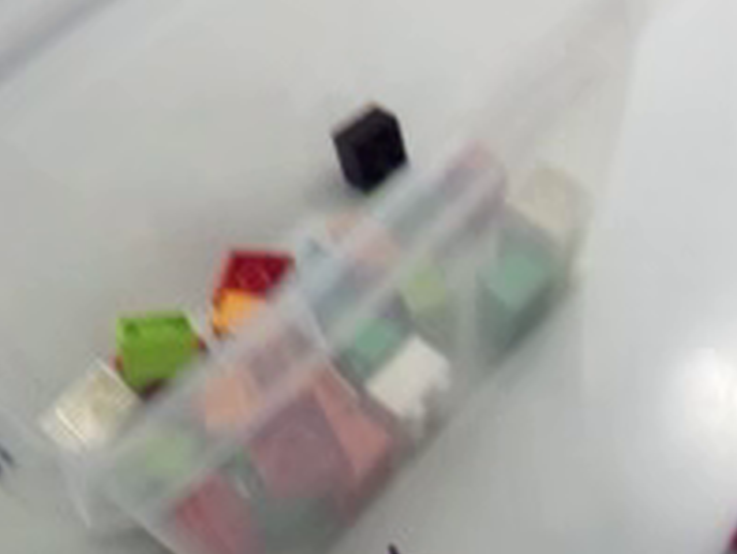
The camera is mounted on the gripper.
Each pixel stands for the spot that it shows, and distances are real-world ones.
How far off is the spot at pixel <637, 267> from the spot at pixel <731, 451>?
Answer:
102mm
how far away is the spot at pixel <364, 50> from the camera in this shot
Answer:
427mm
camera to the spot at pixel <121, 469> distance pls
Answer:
164mm
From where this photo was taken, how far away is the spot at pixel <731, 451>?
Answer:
338mm
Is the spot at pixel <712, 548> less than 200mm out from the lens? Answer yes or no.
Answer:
No
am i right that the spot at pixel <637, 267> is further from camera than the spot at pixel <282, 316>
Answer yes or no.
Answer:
Yes
